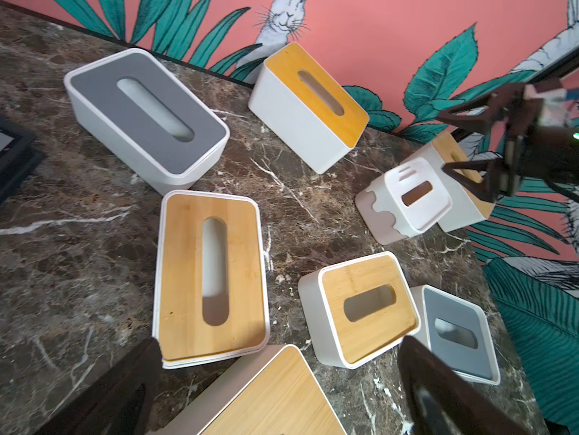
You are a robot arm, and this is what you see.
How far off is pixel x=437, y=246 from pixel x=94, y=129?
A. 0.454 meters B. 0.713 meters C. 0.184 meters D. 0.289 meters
B
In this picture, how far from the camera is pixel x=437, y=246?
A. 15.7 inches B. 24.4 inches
B
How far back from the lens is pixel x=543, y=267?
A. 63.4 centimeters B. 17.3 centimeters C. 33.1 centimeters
A
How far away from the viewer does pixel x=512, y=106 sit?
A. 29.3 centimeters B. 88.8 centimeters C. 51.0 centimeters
A
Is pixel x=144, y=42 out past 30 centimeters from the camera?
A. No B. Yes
B
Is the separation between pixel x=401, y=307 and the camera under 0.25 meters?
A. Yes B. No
B
